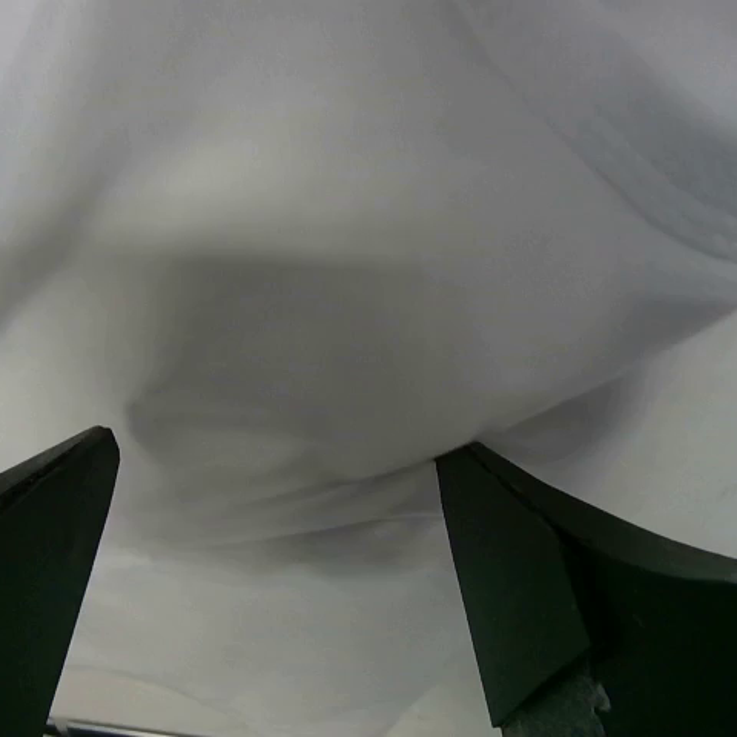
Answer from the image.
Prompt: How far ahead, along the approach direction, is the white cloth seen at x=312, y=244 from the gripper fingers (cm)?
Response: 1.6 cm.

Prompt: How far should the hand move laterally to line up with the white cloth seen at x=312, y=244 (cm)?
Response: 0.8 cm to the right.

